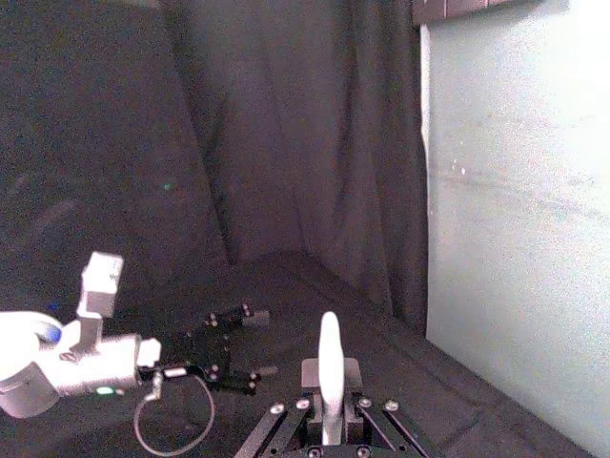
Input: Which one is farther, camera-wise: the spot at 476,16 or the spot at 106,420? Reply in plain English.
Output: It's the spot at 476,16.
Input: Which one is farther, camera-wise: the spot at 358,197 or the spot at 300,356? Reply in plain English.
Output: It's the spot at 358,197.
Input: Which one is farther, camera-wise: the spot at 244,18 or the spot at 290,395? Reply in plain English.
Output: It's the spot at 244,18.
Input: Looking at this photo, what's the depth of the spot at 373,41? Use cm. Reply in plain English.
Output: About 77.8 cm.
